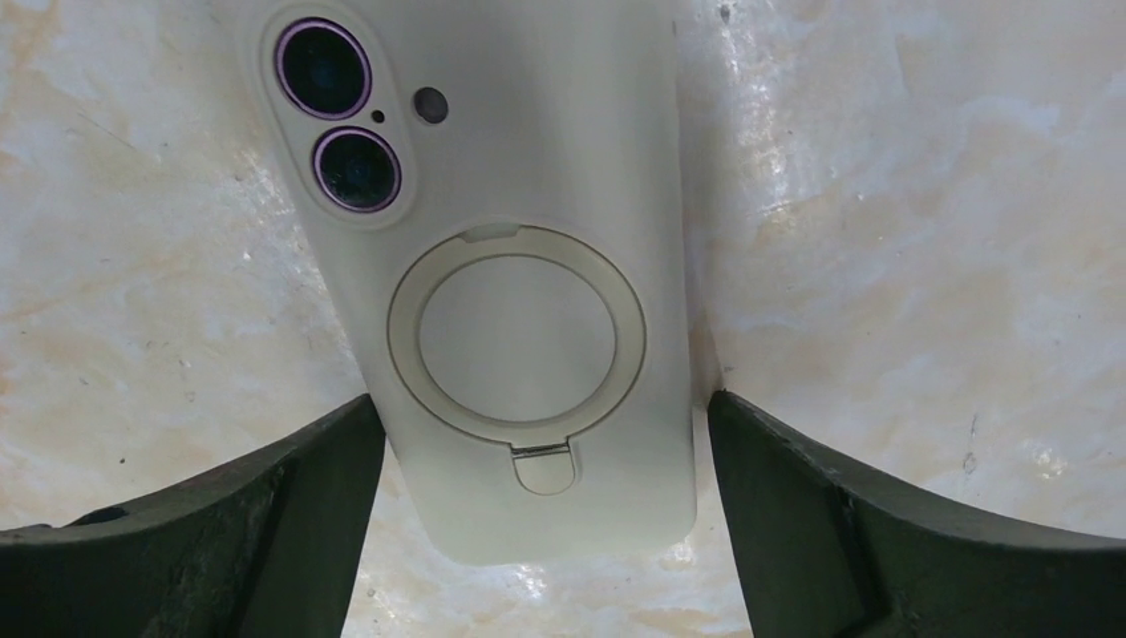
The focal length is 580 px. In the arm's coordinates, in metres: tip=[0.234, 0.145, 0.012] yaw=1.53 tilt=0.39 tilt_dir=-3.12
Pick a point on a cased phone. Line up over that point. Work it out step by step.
Cased phone: pixel (470, 118)
Spot straight below the gripper: (548, 402)
Offset right in the picture: about -0.013 m
Offset up in the picture: about 0.072 m
Picture right, in the arm's axes = (cos(yaw), sin(yaw)) = (cos(1.53), sin(1.53)) = (0.041, 0.999)
Picture up, in the arm's axes = (-sin(yaw), cos(yaw)) = (-0.999, 0.041)
Move = offset right * picture right + offset up * picture up = -0.013 * (0.041, 0.999) + 0.072 * (-0.999, 0.041) = (-0.072, -0.010) m
Goal = tip + move = (0.234, 0.145) + (-0.072, -0.010) = (0.162, 0.135) m
Length of the move = sqrt((-0.072)^2 + (-0.010)^2) = 0.073 m
Already lined up (within 0.02 m)? 0.073 >= 0.02, so no
